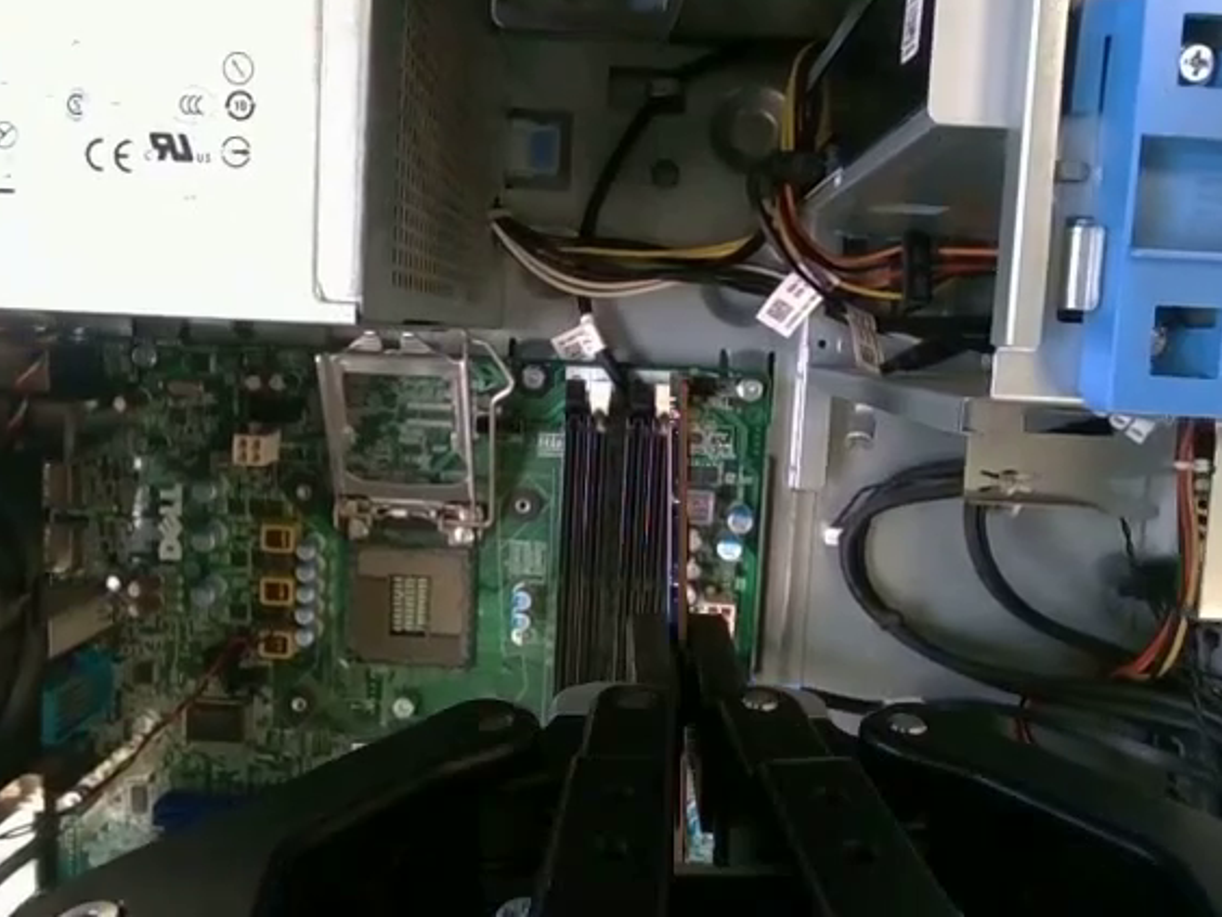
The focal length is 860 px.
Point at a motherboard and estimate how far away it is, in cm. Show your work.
Position in the image: (349, 543)
Edge pixels: (110, 609), (756, 604)
Size in the image = √((756 − 110)² + (609 − 604)²) = 646 px
Actual size ≈ 22.3 cm
Depth = focal length × actual size ÷ size in the image = 860 × 22.3 ÷ 646 = 29.7 cm
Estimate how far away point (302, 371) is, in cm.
28.6
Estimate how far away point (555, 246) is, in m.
0.27
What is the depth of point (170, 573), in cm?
29.3
